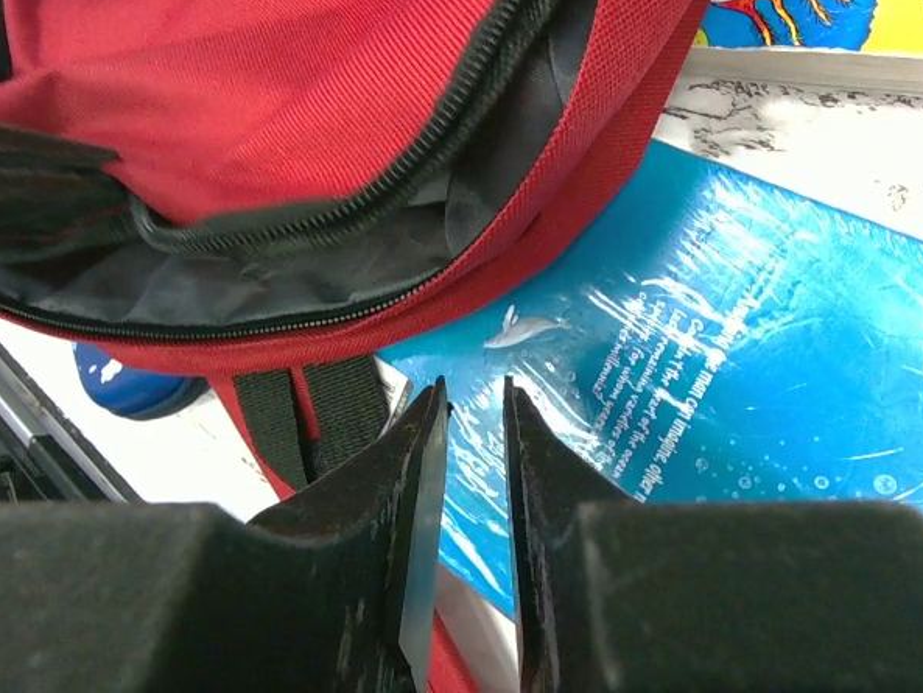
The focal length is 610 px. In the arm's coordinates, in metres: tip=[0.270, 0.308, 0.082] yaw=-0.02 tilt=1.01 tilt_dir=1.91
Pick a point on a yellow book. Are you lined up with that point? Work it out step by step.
Yellow book: pixel (836, 0)
Where the gripper would land if lowered straight down: (544, 392)
Offset right in the image ≈ 0.081 m
Offset up in the image ≈ 0.097 m
Image right, in the arm's axes = (cos(yaw), sin(yaw)) = (cos(-0.02), sin(-0.02)) = (1.000, -0.020)
Image up, in the arm's axes = (-sin(yaw), cos(yaw)) = (0.020, 1.000)
Move = offset right * image right + offset up * image up = 0.081 * (1.000, -0.020) + 0.097 * (0.020, 1.000) = (0.083, 0.095) m
Goal = tip + move = (0.270, 0.308) + (0.083, 0.095) = (0.353, 0.403) m
Distance to move = sqrt(0.083^2 + 0.095^2) = 0.126 m
Lined up (within 0.02 m)? 0.126 >= 0.02, so no
